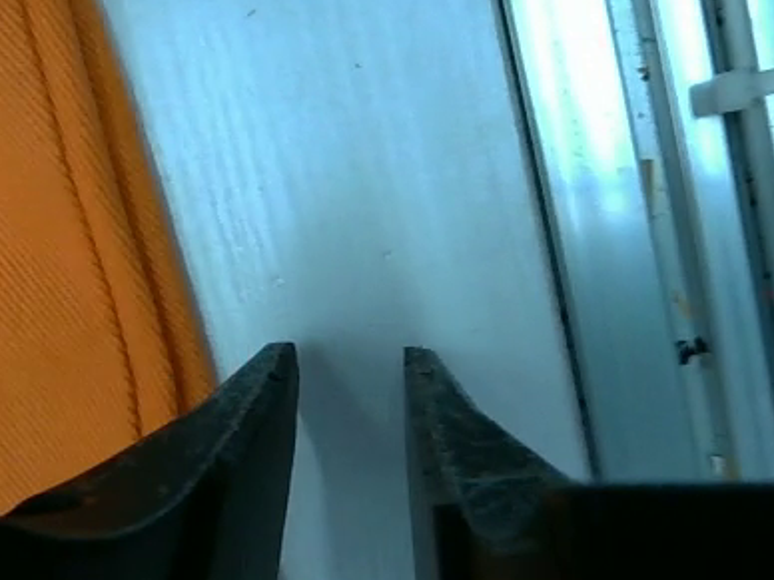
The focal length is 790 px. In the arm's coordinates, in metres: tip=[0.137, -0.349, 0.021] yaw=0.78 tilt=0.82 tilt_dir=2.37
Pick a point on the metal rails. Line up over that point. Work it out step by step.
Metal rails: at (749, 92)
Spot straight below the gripper: (350, 360)
Gap right in the picture ~ 0.076 m
Gap up in the picture ~ 0.053 m
Picture right, in the arm's axes = (cos(yaw), sin(yaw)) = (cos(0.78), sin(0.78)) = (0.711, 0.703)
Picture up, in the arm's axes = (-sin(yaw), cos(yaw)) = (-0.703, 0.711)
Move = gap right * picture right + gap up * picture up = 0.076 * (0.711, 0.703) + 0.053 * (-0.703, 0.711) = (0.017, 0.091) m
New position = tip + move = (0.137, -0.349) + (0.017, 0.091) = (0.154, -0.258) m
Length of the move = sqrt(0.017**2 + 0.091**2) = 0.093 m
Lined up before moving (within 0.02 m)? 0.093 >= 0.02, so no
